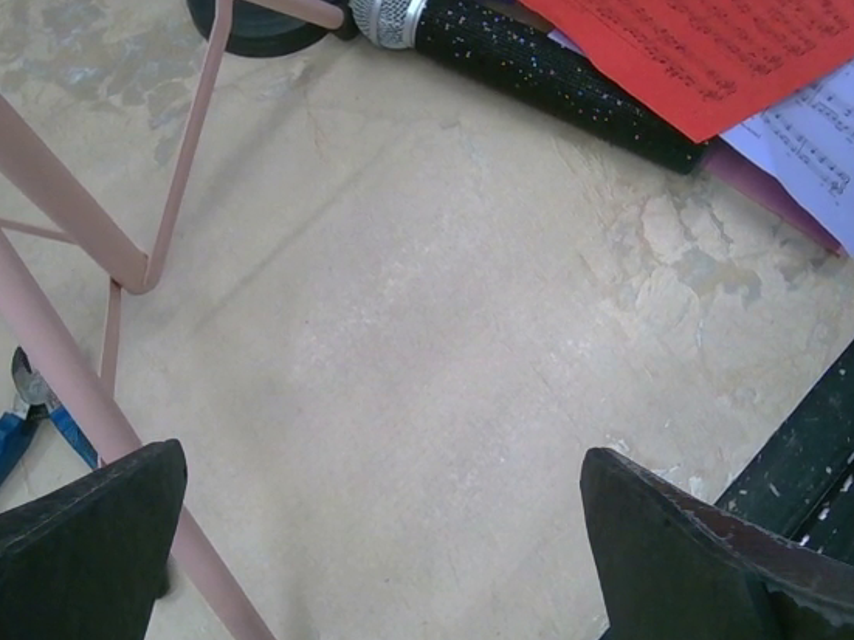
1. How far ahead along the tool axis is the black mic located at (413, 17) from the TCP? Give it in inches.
13.1 in.
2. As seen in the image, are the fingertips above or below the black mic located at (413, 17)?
Below.
